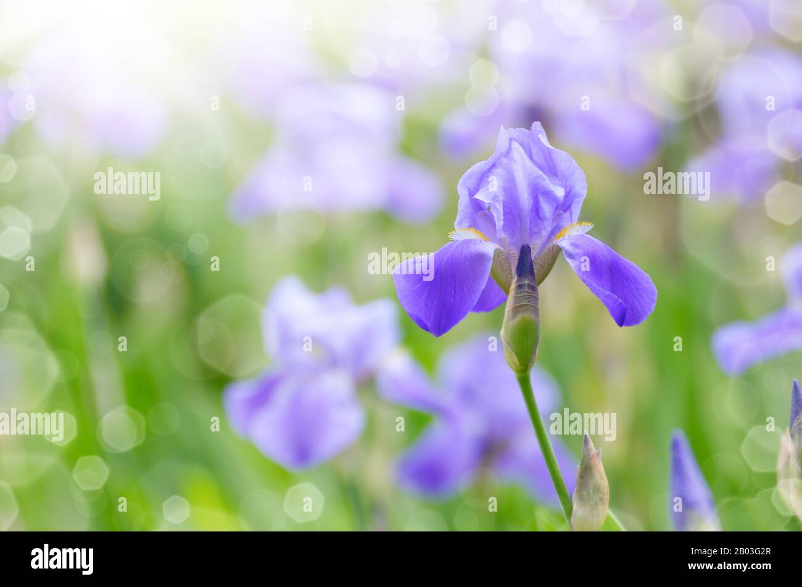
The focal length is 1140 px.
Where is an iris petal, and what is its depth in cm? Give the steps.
Location: (308, 420)
Opposite edges: (255, 444), (356, 397)
Apparent size = √((356 - 255)² + (444 - 397)²) = 111 px
True size ≈ 7.0 cm
Depth = focal length · true size / apparent size = 1140 · 7.0 / 111 = 71.9 cm
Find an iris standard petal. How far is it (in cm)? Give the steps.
Location: (522, 190)
Opposite edges: (454, 222), (577, 164)
Apparent size = √((577 - 454)² + (222 - 164)²) = 136 px
True size ≈ 5.7 cm
Depth = focal length · true size / apparent size = 1140 · 5.7 / 136 = 47.8 cm
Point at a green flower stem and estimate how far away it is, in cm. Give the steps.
Location: (546, 448)
Opposite edges: (520, 374), (570, 525)
Apparent size = √((570 - 520)² + (525 - 374)²) = 159 px
True size ≈ 6.3 cm
Depth = focal length · true size / apparent size = 1140 · 6.3 / 159 = 45.2 cm
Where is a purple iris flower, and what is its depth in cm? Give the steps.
Location: (516, 221)
Opposite edges: (393, 272), (588, 224)
Apparent size = √((588 - 393)² + (272 - 224)²) = 201 px
True size ≈ 8.5 cm
Depth = focal length · true size / apparent size = 1140 · 8.5 / 201 = 48.2 cm
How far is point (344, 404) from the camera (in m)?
0.730
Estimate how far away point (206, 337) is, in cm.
93.5
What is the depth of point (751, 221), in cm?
93.6
